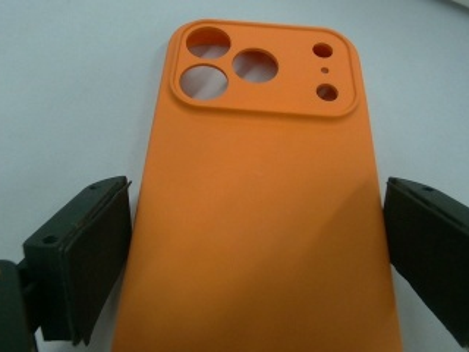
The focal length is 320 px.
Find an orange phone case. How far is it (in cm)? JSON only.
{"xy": [258, 275], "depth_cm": 7.9}
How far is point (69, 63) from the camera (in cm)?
13.1
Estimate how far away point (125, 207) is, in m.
0.09
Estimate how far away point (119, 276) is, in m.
0.09
